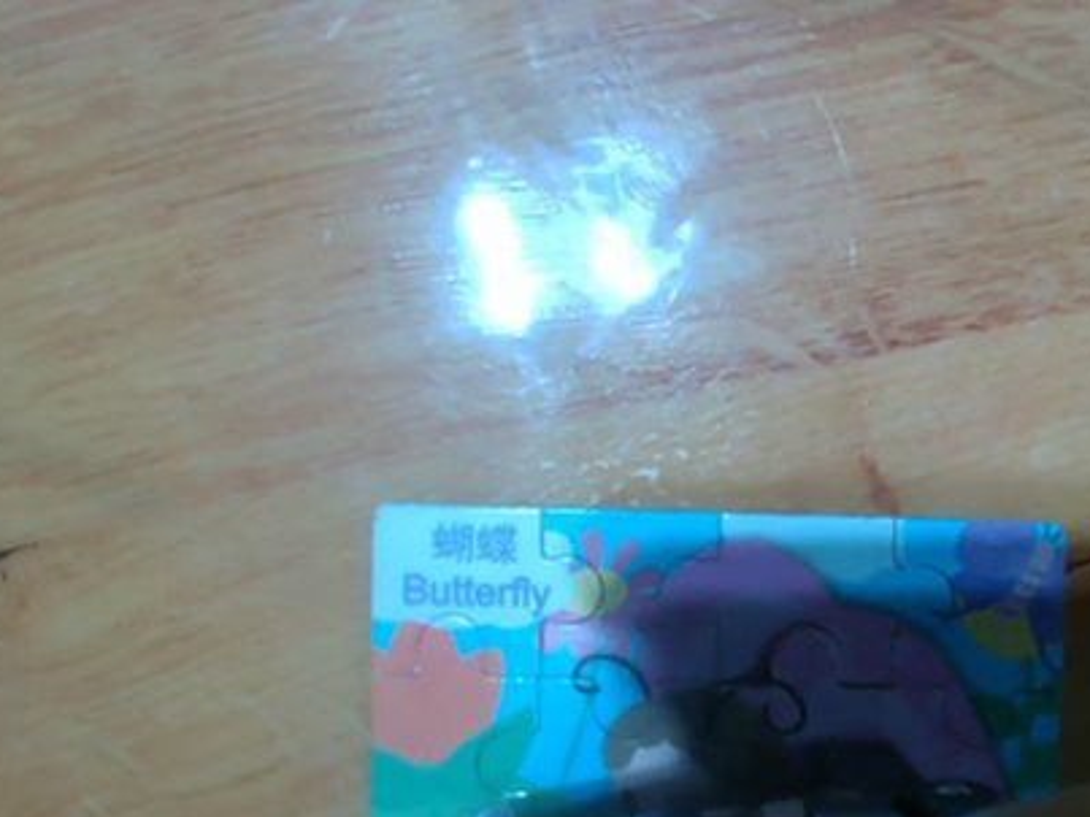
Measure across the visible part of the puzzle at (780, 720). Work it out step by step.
Actual size ≈ 12.0 cm
Opposite edges: (375, 716), (1057, 724)
Size in pixels = √((1057 - 375)² + (724 - 716)²) = 682 px
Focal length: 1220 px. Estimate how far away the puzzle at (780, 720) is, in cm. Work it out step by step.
Depth = focal length × actual size / size in pixels = 1220 × 12.0 / 682 = 21.5 cm
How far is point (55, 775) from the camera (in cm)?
21.7
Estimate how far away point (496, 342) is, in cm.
21.3
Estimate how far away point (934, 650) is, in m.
0.22
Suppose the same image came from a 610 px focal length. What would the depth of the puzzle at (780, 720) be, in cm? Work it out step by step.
Depth = focal length × actual size / size in pixels = 610 × 12.0 / 682 = 10.7 cm
